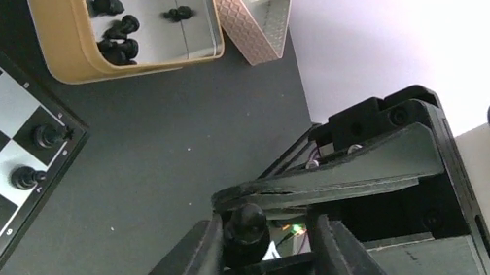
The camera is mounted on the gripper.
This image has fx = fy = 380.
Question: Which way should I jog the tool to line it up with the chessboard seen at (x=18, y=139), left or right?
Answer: left

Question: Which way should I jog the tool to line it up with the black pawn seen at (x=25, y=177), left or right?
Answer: left

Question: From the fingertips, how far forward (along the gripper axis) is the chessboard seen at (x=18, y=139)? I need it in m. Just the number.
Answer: 0.144

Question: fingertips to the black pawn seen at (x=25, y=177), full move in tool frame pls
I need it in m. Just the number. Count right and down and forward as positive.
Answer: (-0.161, 0.077, 0.129)

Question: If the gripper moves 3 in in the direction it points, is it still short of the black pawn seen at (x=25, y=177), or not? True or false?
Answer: True.

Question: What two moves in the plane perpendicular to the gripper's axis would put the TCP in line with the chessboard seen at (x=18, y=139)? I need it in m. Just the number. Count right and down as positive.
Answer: (-0.169, 0.057)

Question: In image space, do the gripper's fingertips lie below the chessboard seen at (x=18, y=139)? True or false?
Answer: True.

